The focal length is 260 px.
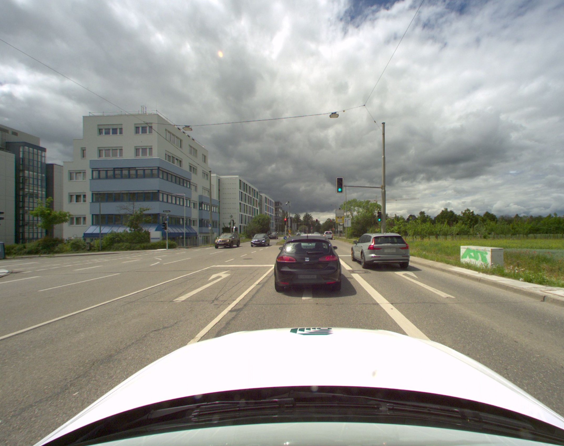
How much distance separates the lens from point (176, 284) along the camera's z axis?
8.16 metres

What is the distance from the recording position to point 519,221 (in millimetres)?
54547

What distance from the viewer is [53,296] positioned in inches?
289

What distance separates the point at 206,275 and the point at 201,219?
1963 inches

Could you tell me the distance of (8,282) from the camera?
10478 mm

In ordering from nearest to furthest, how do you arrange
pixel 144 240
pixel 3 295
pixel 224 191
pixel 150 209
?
1. pixel 3 295
2. pixel 144 240
3. pixel 150 209
4. pixel 224 191

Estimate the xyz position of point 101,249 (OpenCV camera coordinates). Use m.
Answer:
(-21.14, 3.19, 32.57)

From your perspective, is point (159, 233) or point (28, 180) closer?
point (159, 233)

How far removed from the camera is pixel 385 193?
21.3 metres

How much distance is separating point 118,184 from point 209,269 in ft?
132

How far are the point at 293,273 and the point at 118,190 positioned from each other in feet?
151

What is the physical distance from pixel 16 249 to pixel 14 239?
2407 centimetres

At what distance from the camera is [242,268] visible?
1116 centimetres

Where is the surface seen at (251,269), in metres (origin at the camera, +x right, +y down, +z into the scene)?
(-1.21, 1.93, 10.74)

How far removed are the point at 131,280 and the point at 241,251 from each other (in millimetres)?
12295

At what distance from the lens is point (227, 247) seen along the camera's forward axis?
2933 centimetres

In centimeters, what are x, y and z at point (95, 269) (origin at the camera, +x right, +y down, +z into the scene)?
(-904, 225, 1352)

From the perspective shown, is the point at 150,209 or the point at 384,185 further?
the point at 150,209

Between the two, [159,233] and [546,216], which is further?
[546,216]

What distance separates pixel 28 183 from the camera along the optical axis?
180 ft

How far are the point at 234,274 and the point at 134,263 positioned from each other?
348 inches

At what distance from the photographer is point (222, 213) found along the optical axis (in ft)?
266

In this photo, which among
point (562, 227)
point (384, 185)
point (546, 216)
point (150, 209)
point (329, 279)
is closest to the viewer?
point (329, 279)
